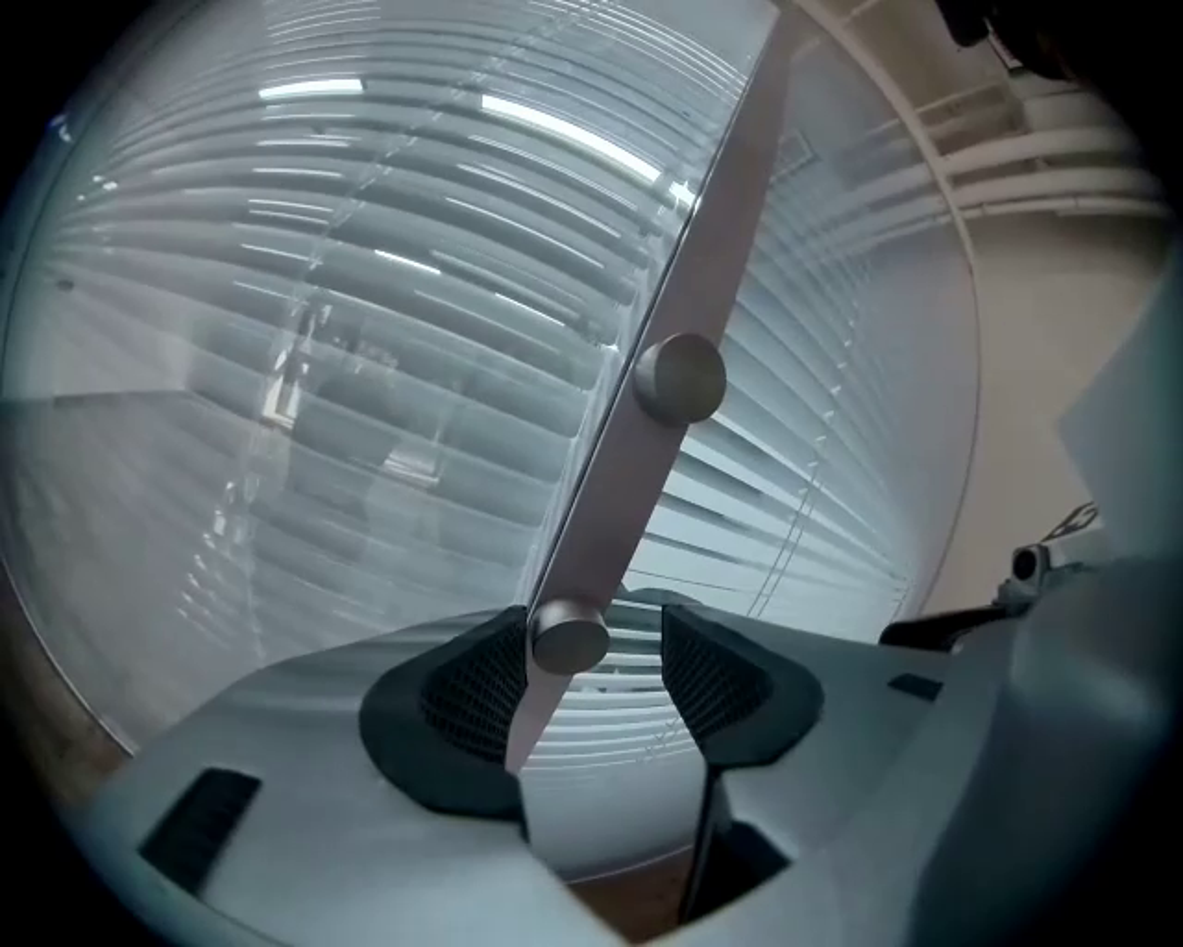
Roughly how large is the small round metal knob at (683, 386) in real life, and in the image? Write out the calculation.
True size ≈ 3.1 cm
Edges: (662, 343), (701, 421)
Size in the image = √((701 - 662)² + (421 - 343)²) = 87 px
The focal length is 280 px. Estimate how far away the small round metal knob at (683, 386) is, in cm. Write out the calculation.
Depth = focal length × true size / size in the image = 280 × 3.1 / 87 = 10.0 cm
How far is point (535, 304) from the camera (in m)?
0.116
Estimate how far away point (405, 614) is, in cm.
12.3
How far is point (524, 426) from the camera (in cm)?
12.5
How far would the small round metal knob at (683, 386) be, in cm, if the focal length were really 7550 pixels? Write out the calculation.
Depth = focal length × true size / size in the image = 7550 × 3.1 / 87 = 269.0 cm
